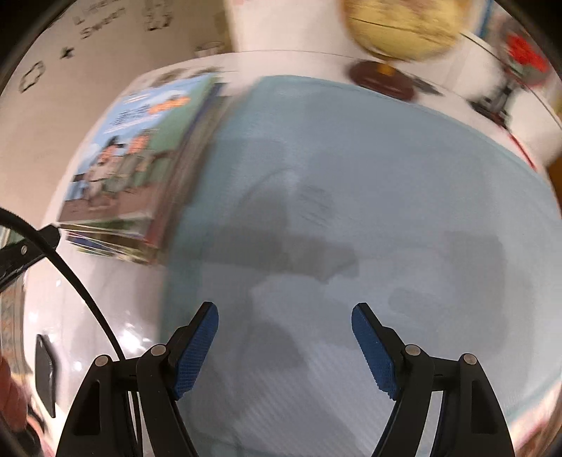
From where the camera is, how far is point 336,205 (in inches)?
7.08

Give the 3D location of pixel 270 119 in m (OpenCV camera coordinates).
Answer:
(-0.014, -0.149, 0.218)

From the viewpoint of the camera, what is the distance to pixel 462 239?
6.60 inches

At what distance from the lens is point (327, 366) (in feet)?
0.461

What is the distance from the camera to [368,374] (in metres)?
0.136

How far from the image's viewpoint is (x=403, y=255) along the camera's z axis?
165mm

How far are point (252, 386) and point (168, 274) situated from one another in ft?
0.373

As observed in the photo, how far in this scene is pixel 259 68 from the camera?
0.289 m

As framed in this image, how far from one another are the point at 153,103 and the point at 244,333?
0.946ft

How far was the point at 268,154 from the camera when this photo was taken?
19.9cm

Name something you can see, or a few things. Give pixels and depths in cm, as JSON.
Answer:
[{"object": "pale blue woven mat", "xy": [351, 176], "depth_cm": 18.9}]

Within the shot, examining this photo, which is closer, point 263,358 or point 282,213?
point 263,358

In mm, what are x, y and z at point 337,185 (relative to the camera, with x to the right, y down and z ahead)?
(49, -57, 186)

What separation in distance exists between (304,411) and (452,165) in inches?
12.21

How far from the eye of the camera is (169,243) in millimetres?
174

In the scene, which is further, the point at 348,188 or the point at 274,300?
the point at 348,188

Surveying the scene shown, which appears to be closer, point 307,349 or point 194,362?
point 194,362

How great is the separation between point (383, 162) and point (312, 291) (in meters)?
0.151
